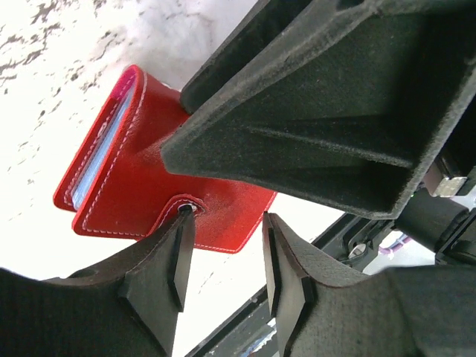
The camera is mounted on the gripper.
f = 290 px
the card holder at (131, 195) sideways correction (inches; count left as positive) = +1.6
